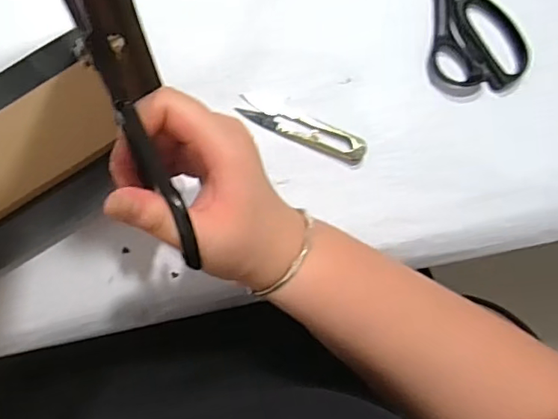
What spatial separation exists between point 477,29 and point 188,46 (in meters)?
0.23

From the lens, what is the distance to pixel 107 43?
232mm

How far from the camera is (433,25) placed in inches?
18.42

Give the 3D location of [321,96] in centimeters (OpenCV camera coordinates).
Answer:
(3.1, -9.0, 45.5)

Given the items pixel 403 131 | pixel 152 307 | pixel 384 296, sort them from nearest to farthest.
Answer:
pixel 384 296
pixel 152 307
pixel 403 131

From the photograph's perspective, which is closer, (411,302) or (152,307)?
(411,302)

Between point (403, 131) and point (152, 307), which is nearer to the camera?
point (152, 307)

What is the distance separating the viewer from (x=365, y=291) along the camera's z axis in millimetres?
360

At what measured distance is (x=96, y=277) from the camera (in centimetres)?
41.0

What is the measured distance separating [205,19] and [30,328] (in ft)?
0.91

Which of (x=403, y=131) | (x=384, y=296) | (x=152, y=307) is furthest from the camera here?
(x=403, y=131)

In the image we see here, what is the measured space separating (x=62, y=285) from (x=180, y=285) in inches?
3.56

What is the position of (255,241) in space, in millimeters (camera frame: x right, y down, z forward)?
(-15, 18, 324)

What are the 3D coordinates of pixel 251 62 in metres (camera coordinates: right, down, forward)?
(-0.024, -0.117, 0.446)

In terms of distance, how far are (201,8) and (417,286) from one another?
0.26m

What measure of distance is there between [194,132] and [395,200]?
0.707 ft

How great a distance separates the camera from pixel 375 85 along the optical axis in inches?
17.97

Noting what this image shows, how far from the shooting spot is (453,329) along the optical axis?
37.9 centimetres

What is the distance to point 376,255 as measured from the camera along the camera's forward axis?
1.250 feet

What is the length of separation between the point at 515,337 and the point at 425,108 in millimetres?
179

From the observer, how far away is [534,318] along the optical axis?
131.7cm

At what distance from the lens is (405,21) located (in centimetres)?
46.2

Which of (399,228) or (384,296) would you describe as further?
(399,228)
